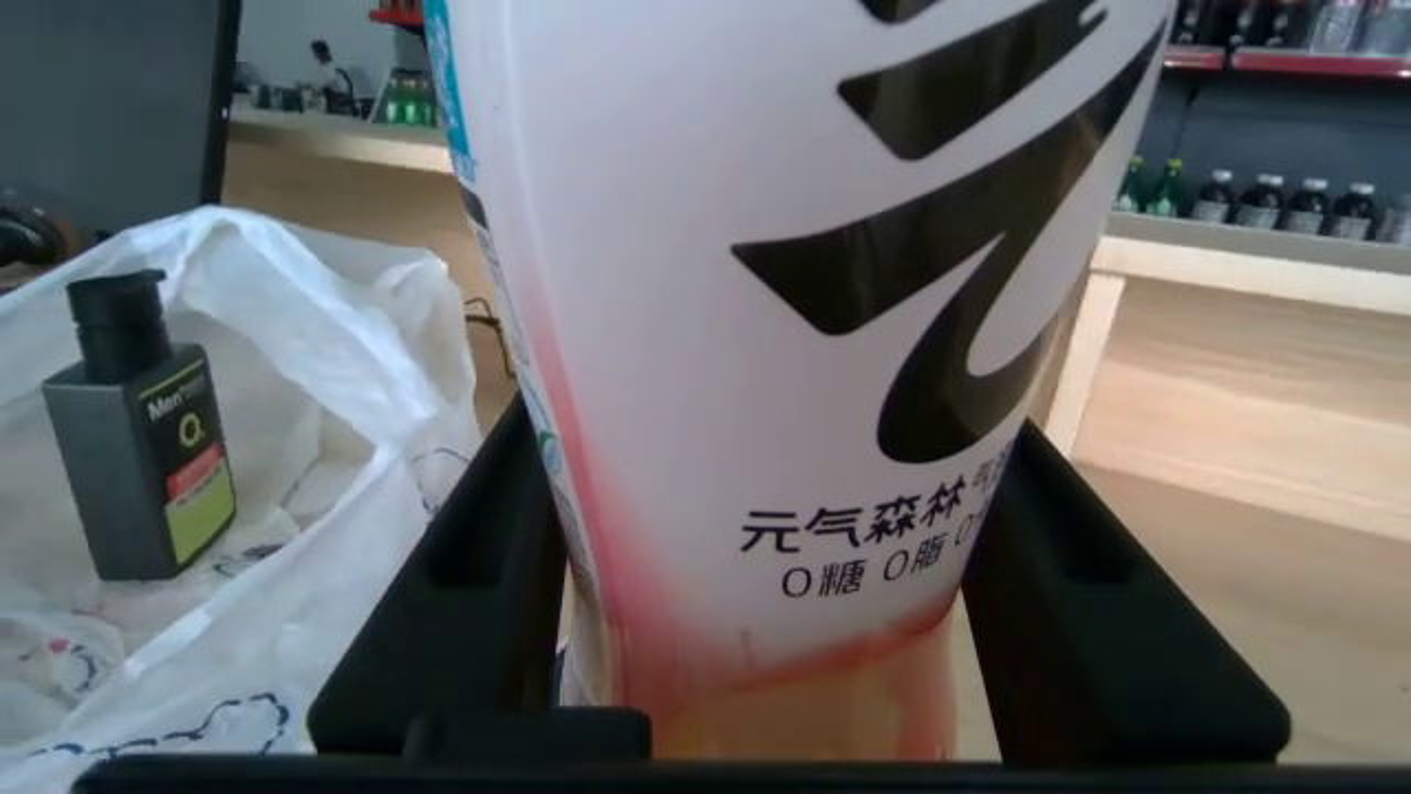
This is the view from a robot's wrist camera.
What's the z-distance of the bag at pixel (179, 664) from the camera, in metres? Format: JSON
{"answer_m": 0.292}
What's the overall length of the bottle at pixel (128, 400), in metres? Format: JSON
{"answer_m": 0.135}
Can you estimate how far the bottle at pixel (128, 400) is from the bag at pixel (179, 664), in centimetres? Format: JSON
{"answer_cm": 11.1}
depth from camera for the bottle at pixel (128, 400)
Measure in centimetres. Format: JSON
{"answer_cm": 29.6}
